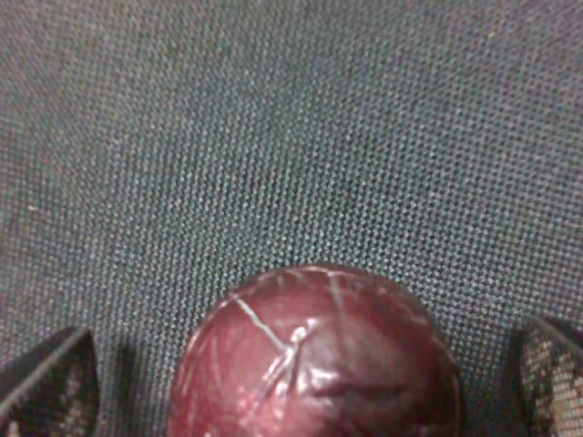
Prompt: How far away from the viewer does the onion @ (313, 363) sit?
Response: around 3.6 inches

Prompt: How far is the point at (424, 177) to the point at (155, 280)?
Response: around 2.8 inches

Prompt: Please compute the straight-line distance between the point at (397, 390) and the onion @ (313, 363).
Response: around 0.6 inches

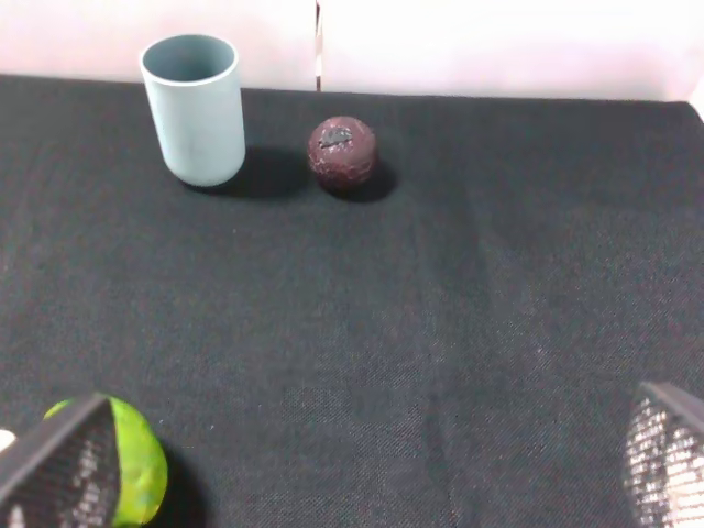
Prompt: How far away from the viewer does the point at (135, 343) sit?
Response: around 17.5 inches

Prompt: How far is the cup @ (196, 107) to the point at (135, 343)?
Response: around 7.0 inches

Prompt: Please compute the straight-line distance between the point at (414, 221) and the point at (81, 389).
Response: around 10.6 inches

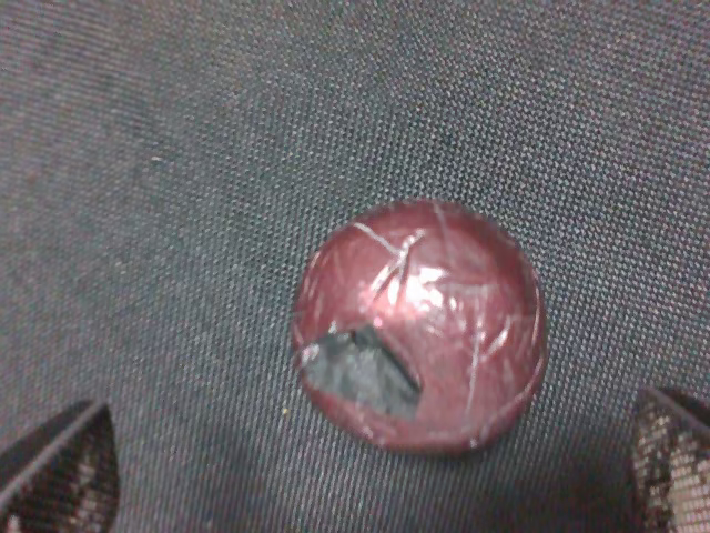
Prompt: How far away from the viewer does the point at (571, 117) sit?
Response: around 6.9 inches

Prompt: How far is the point at (58, 17) to the ball @ (418, 322)?
Response: around 5.2 inches

Prompt: Please compute the straight-line distance between the point at (505, 164) and the point at (605, 455).
Response: around 3.3 inches

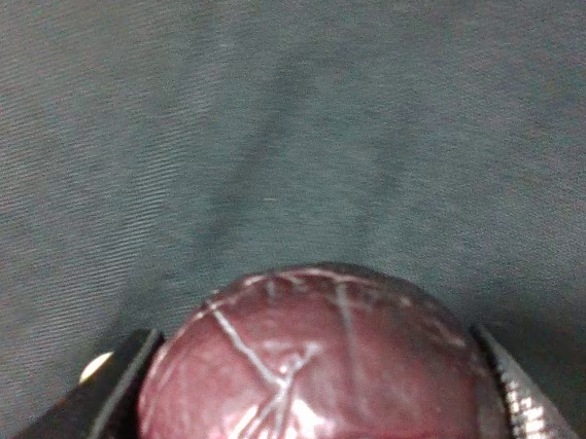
Prompt: How far away from the viewer does the point at (564, 205) sit?
Response: around 10.2 inches

Prompt: How far is the point at (564, 205) to the point at (513, 98)?
Response: around 1.9 inches

Prompt: Please compute the straight-line distance between the point at (253, 71) and the point at (472, 254).
Response: around 4.7 inches

